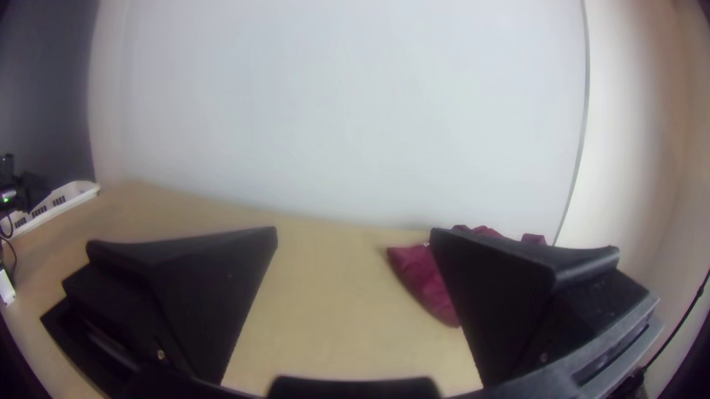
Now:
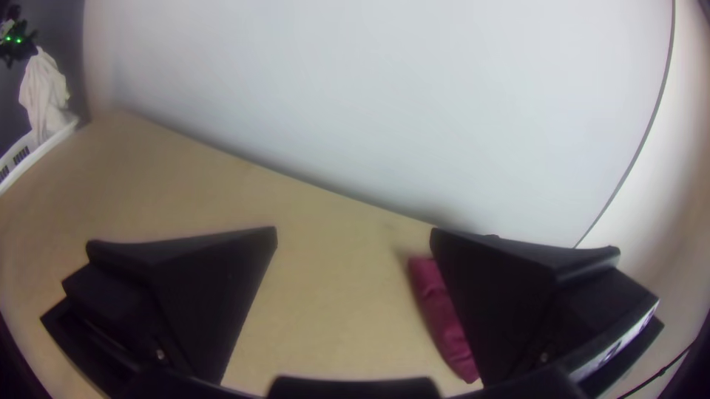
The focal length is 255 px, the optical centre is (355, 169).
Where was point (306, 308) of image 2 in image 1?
[308, 287]
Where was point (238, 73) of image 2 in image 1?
[240, 143]
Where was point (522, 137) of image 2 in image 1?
[468, 145]
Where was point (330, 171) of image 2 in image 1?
[323, 211]
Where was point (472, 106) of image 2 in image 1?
[419, 132]
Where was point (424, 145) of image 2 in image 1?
[391, 172]
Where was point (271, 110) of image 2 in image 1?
[269, 169]
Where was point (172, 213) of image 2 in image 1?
hidden
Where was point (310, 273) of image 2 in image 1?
[311, 266]
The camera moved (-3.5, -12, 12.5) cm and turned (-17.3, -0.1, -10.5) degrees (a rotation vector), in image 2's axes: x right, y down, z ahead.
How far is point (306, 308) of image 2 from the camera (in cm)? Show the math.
Same point in image 1: (308, 287)
Lens distortion: too large to triangulate
Depth by eye ≈ 27.9 cm
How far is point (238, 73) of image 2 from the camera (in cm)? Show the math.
Same point in image 1: (240, 143)
Lens distortion: too large to triangulate
Depth by eye ≈ 51.9 cm
